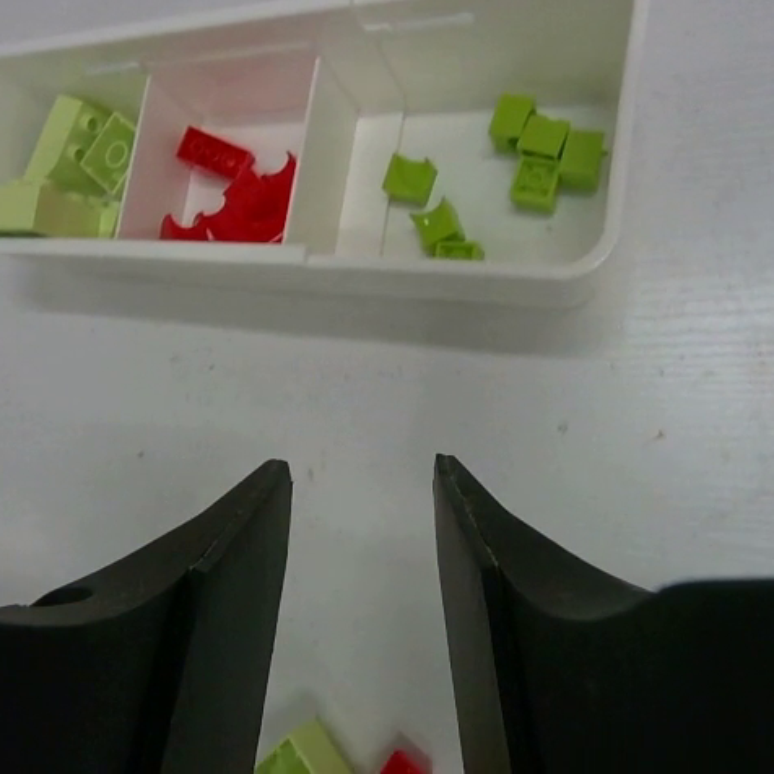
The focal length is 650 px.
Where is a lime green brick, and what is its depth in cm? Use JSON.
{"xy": [584, 147], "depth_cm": 22.8}
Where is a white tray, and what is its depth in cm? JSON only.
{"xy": [342, 82], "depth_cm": 26.0}
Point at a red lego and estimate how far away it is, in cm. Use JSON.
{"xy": [202, 148], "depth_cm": 28.9}
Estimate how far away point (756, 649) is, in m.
0.03
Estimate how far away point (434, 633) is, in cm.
24.1
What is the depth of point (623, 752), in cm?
4.0
